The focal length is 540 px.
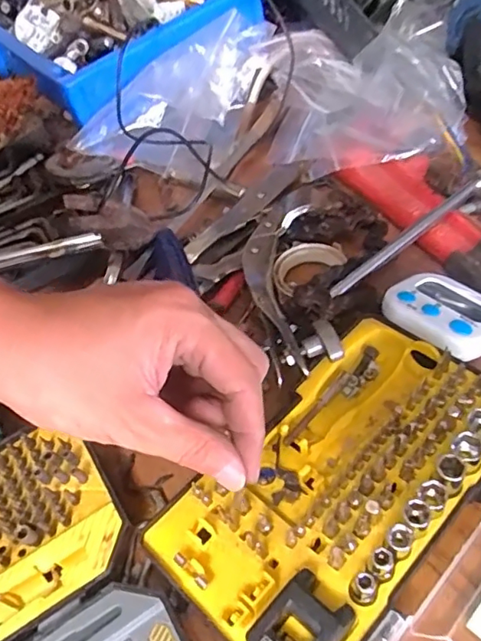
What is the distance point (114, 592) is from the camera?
0.245 m

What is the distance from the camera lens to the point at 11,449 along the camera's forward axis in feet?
1.005

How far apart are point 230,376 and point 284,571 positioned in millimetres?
99

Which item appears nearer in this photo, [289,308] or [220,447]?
[220,447]

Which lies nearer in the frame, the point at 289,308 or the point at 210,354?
the point at 210,354

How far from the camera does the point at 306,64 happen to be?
1.683 feet

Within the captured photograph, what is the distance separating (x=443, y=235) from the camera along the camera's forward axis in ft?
1.251

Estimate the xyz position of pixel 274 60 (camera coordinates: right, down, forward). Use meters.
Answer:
(0.032, -0.243, 0.517)

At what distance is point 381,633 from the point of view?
21.5 cm

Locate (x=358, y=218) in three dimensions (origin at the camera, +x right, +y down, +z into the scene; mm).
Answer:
(86, -73, 392)

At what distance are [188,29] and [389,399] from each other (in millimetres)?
372

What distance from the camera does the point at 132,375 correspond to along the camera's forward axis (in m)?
0.205

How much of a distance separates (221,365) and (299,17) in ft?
1.455

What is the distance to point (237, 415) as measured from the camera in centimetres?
22.4

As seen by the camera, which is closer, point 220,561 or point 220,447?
point 220,447

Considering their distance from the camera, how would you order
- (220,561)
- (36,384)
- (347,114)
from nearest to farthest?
1. (36,384)
2. (220,561)
3. (347,114)

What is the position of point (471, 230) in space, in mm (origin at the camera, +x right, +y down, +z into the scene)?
(161, -63, 377)

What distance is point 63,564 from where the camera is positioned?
0.863ft

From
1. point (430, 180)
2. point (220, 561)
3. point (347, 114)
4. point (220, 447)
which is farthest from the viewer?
point (347, 114)

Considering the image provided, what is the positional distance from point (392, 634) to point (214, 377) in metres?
0.130

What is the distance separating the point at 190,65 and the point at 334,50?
0.473 feet

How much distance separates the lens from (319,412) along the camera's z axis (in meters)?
0.304

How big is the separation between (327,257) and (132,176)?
0.702 ft
